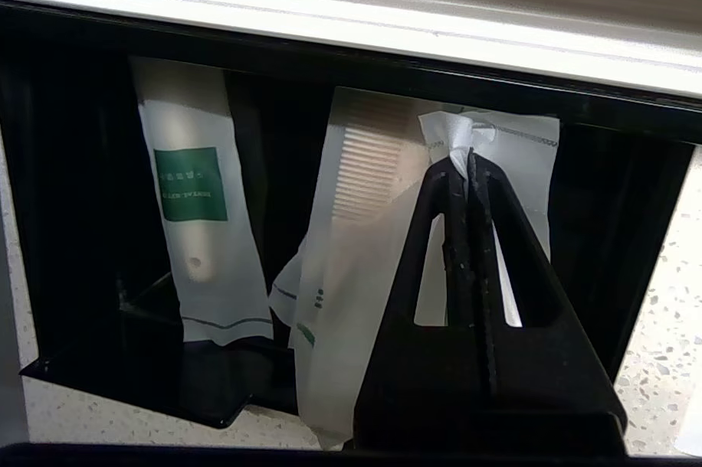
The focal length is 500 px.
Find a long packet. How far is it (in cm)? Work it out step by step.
Pixel: (196, 223)
Edges: (160, 206), (243, 190)
Size in the image = sqrt((243 - 160)^2 + (206 - 190)^2) = 85 px
True size: about 3.2 cm
Distance = focal length * true size / size in the image = 500 * 3.2 / 85 = 18.8 cm
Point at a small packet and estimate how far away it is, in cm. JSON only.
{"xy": [503, 145], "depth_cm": 13.9}
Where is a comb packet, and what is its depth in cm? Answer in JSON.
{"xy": [359, 223], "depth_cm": 16.4}
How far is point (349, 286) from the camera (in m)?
0.17
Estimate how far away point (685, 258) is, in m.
0.19
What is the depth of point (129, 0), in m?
0.13
